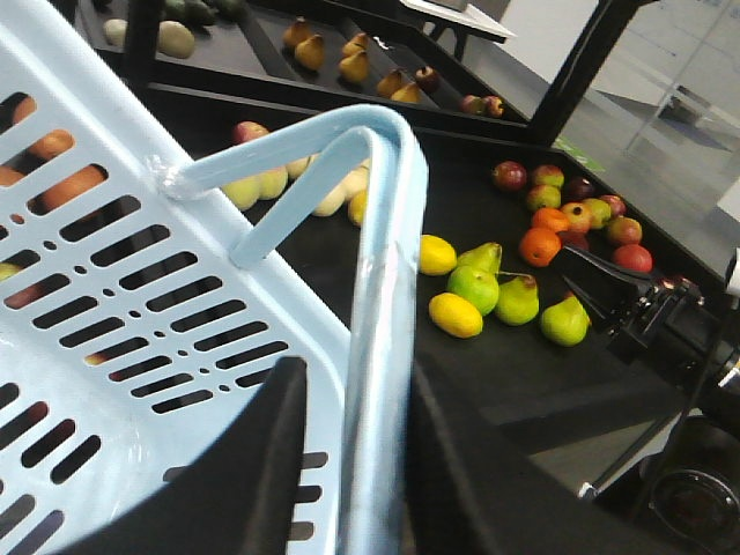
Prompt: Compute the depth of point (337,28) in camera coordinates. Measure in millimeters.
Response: Around 1894 millimeters

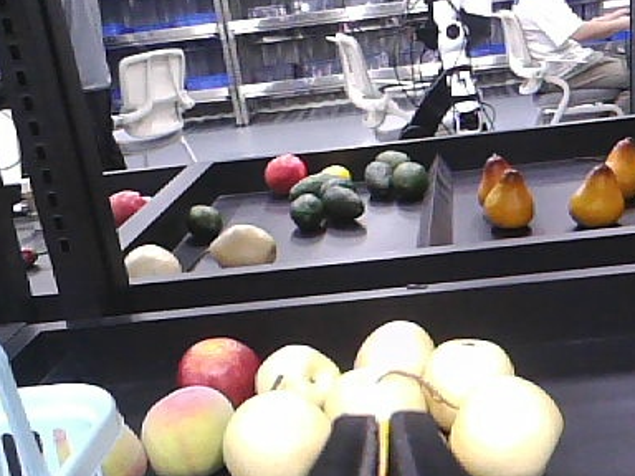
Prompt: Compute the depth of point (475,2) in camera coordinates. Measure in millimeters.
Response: Around 2405 millimeters

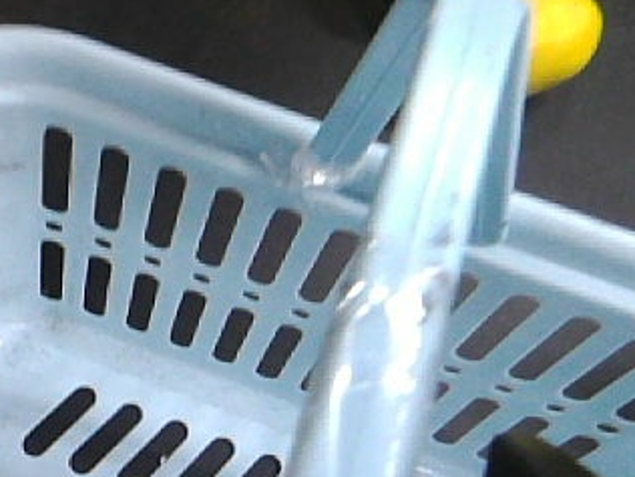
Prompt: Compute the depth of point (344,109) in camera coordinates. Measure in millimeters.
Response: Around 213 millimeters

